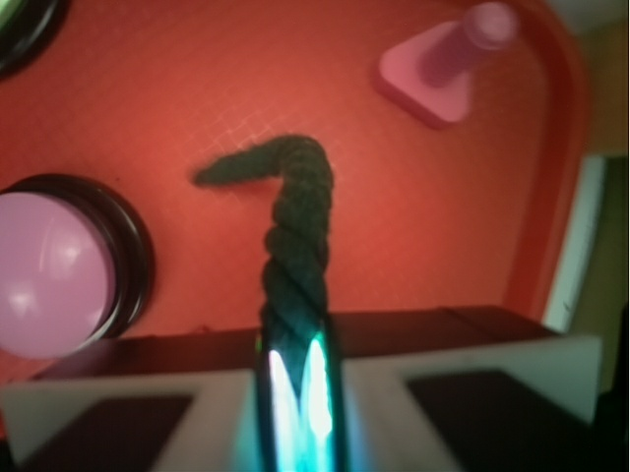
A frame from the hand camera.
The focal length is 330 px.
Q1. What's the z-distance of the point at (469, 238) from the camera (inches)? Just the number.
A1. 7.2

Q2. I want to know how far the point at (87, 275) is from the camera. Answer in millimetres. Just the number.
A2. 128

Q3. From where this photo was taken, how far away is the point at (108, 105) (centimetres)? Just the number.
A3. 15.1

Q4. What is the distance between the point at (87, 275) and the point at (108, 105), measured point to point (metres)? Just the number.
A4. 0.083

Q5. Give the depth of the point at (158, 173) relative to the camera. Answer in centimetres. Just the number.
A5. 15.8

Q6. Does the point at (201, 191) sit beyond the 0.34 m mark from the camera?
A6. no

